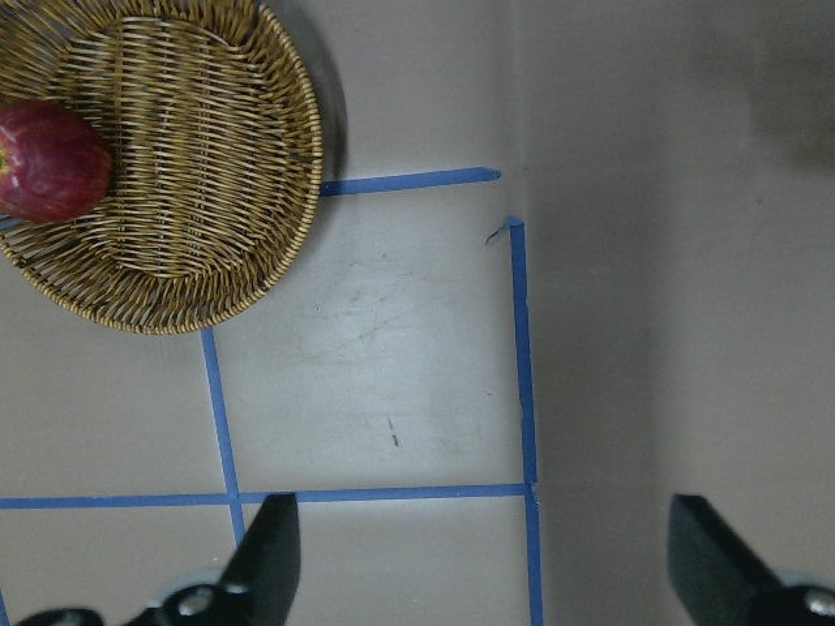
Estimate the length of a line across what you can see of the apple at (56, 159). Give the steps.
Real span ≈ 7.3 cm
Opposite edges: (56, 103), (56, 221)
Span in pixels = 221 − 103 = 118 px
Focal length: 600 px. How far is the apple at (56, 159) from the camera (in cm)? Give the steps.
Distance = focal length × real span / span in pixels = 600 × 7.3 / 118 = 37.1 cm
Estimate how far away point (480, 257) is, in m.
0.425
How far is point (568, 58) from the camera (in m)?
0.392
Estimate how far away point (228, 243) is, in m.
0.436
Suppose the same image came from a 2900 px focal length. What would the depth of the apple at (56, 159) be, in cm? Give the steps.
Distance = focal length × real span / span in pixels = 2900 × 7.3 / 118 = 179.4 cm
